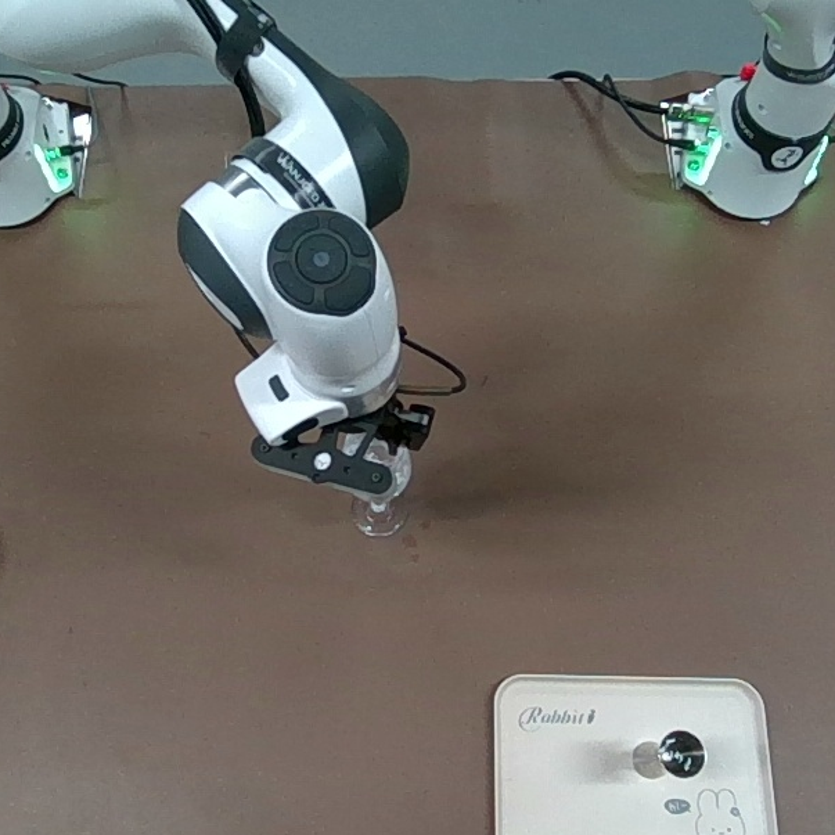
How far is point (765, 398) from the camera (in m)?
1.185
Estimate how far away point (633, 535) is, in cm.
111.7
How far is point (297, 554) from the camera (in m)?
1.120
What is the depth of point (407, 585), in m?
1.101
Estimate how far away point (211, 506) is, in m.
1.148
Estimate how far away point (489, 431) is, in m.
1.173
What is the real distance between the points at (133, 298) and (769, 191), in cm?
87.8
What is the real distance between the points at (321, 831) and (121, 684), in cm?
28.8
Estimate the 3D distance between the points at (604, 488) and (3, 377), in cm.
80.1
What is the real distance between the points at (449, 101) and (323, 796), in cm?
99.3
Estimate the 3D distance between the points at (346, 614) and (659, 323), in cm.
57.3
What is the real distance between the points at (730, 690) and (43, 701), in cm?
79.4
